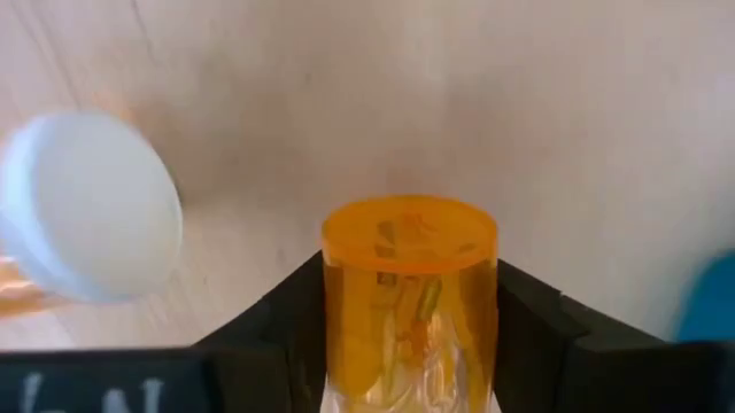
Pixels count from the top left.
Would point (25, 119) be more than 0.06 m from the camera in this shot?
yes
Would point (15, 218) be more than 0.036 m from the camera in this shot?
yes
Would point (680, 145) be more than 0.07 m from the camera in this shot?
yes
